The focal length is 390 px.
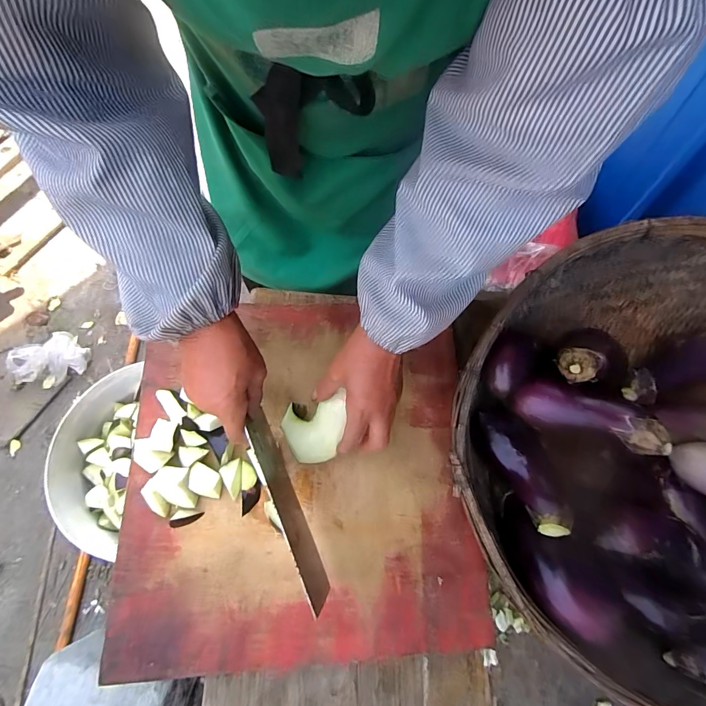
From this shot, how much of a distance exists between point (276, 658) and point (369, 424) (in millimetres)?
251

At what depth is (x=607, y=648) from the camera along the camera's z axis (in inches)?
15.49

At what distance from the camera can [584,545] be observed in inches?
15.98

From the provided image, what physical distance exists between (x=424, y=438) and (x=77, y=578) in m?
0.906

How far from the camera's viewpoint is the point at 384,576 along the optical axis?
42.0 cm

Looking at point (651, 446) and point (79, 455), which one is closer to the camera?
point (651, 446)

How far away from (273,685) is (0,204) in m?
1.638

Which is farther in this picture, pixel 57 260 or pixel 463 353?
pixel 57 260

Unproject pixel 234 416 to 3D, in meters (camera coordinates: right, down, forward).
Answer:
(-0.106, 0.057, 0.344)

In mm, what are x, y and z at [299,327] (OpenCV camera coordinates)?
(-70, -34, 512)

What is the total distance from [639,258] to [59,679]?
3.572 ft

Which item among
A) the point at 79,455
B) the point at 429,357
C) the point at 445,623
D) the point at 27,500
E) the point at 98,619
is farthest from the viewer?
the point at 27,500

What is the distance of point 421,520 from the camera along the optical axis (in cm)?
44.3

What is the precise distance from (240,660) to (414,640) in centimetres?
17.7

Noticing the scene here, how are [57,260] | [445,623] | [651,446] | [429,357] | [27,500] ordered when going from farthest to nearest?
[57,260] > [27,500] > [429,357] > [445,623] > [651,446]

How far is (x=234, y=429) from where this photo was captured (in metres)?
0.351

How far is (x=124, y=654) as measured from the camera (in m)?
0.375

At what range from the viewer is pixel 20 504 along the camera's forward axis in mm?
951

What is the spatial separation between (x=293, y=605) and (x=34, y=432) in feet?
3.227

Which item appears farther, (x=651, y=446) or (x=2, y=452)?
(x=2, y=452)

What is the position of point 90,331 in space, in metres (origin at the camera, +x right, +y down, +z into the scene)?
(-0.773, -0.063, 1.137)

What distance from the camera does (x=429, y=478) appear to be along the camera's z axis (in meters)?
0.456

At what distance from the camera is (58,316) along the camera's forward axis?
45.19 inches
